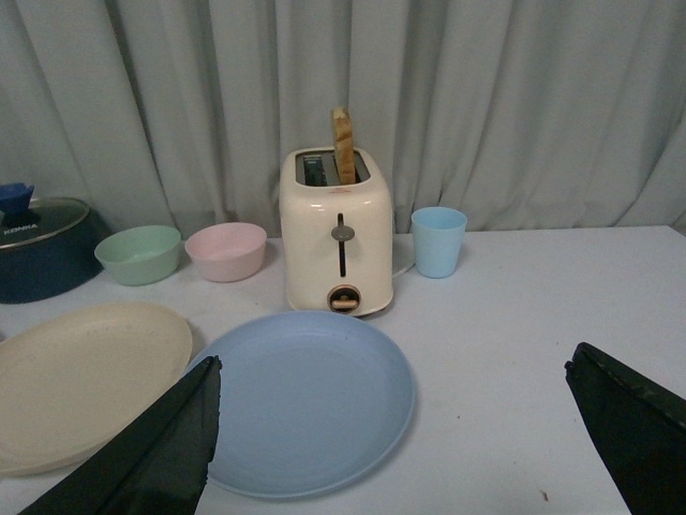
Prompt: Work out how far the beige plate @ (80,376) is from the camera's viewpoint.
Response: ~454 mm

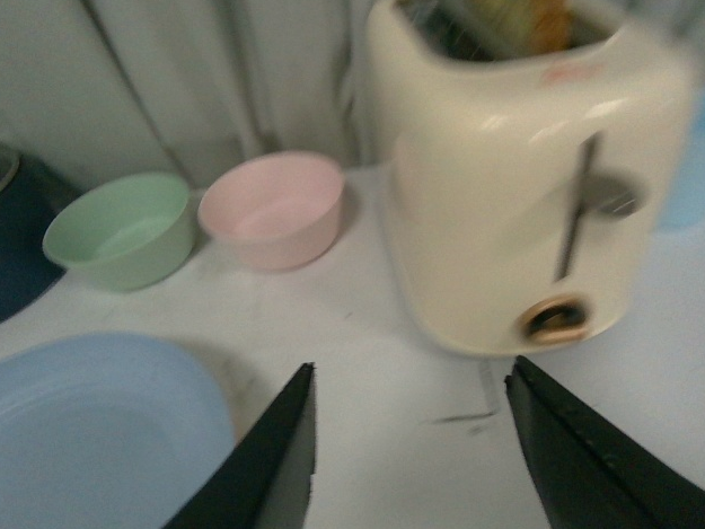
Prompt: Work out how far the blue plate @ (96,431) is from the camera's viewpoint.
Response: ~276 mm

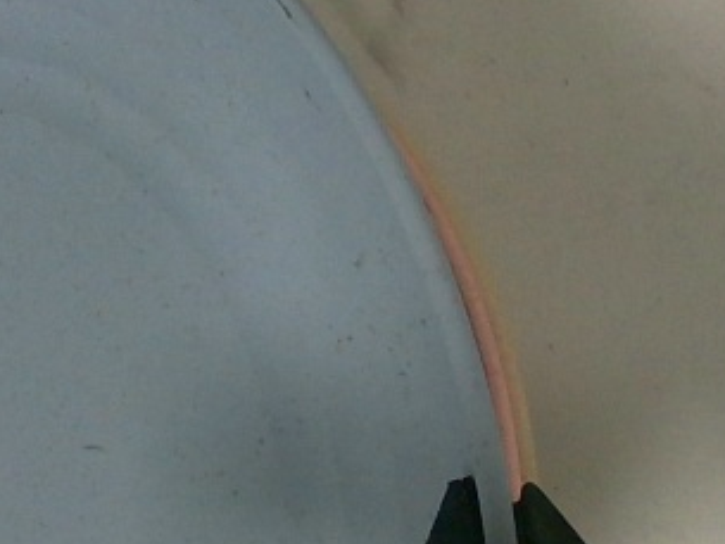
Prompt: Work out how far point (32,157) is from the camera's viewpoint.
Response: ~150 mm

